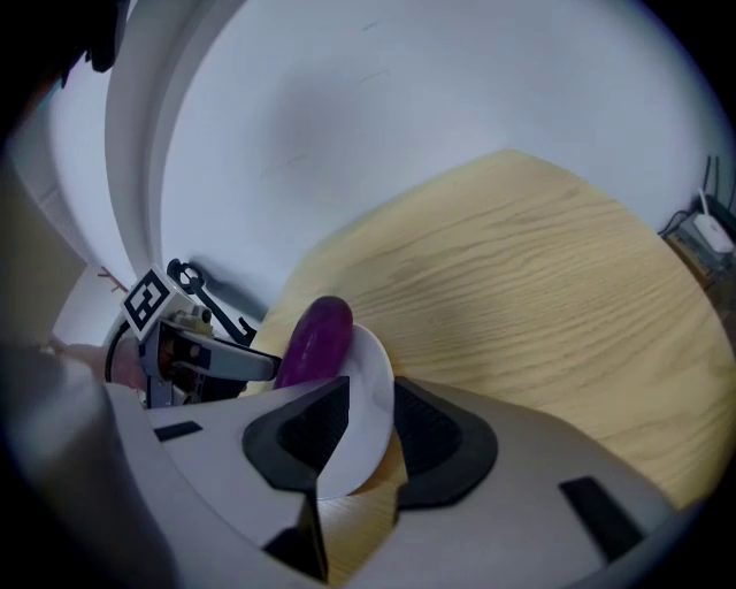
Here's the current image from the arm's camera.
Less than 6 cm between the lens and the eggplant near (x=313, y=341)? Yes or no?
No.
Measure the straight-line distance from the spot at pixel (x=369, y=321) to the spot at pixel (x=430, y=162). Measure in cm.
Just about 33.7 cm.
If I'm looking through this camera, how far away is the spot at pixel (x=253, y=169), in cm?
Estimated at 32.3 cm.
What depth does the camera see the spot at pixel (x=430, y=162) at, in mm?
It's roughly 293 mm from the lens.
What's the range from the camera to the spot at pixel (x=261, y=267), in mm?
Approximately 596 mm.
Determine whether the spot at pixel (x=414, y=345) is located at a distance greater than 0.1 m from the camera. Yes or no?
Yes.
